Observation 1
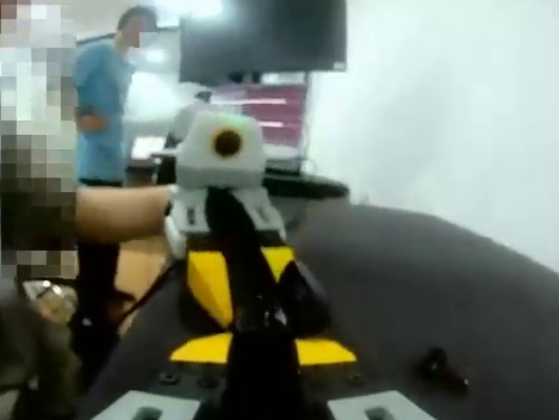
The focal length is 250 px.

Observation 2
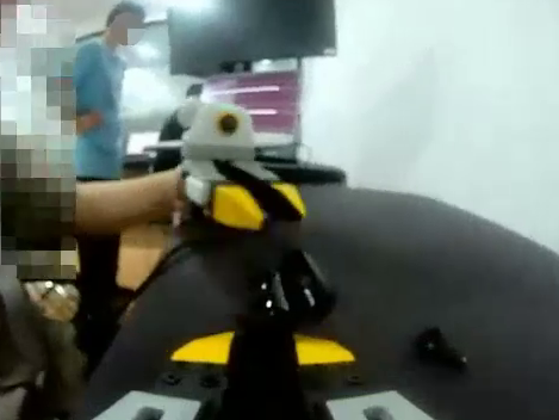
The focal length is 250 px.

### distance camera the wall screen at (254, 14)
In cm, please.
61.1 cm

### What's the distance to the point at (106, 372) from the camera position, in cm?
8.2 cm

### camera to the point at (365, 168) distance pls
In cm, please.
118.2 cm

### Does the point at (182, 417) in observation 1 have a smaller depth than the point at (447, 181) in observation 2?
yes

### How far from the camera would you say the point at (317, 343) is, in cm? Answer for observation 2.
9.4 cm

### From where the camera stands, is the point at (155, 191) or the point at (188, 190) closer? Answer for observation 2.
the point at (188, 190)

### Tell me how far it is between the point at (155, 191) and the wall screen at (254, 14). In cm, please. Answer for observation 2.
66.5 cm

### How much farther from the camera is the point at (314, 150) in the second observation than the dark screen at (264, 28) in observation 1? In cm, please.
112.7 cm

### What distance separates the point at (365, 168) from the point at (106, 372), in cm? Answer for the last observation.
124.3 cm

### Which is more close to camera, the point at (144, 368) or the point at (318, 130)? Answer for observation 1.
the point at (144, 368)

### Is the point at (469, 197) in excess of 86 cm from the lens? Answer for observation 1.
no

